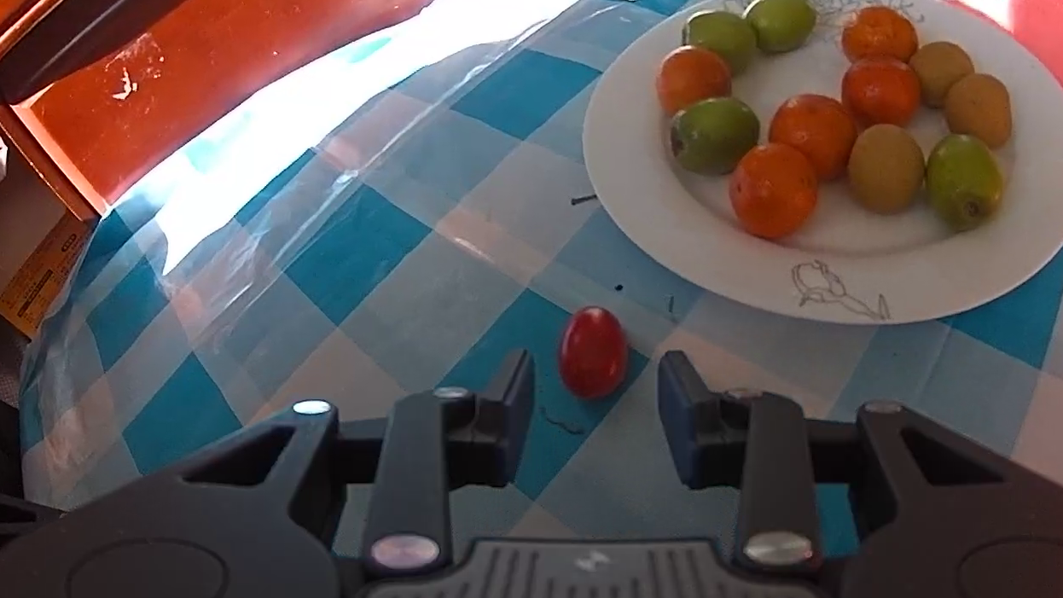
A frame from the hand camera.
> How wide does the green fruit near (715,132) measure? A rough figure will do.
3 centimeters
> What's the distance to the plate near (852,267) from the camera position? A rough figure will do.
19 centimeters
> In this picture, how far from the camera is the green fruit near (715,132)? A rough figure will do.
22 centimeters
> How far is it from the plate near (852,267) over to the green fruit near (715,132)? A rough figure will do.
7 centimeters
